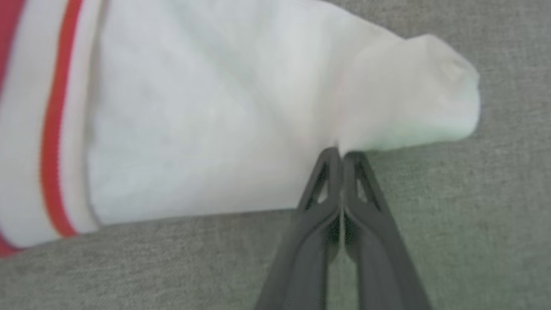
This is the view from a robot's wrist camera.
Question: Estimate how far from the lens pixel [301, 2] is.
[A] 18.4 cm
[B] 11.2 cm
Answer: B

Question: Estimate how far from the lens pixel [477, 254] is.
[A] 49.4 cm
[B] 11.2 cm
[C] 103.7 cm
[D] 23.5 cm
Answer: B

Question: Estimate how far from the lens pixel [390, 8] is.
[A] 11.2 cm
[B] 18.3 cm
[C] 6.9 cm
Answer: A

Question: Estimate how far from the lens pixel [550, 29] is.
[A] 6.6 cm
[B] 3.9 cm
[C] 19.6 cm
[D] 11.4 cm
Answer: D

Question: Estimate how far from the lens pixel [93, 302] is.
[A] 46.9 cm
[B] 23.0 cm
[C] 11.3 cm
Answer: C

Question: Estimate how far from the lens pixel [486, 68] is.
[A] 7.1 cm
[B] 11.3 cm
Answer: B

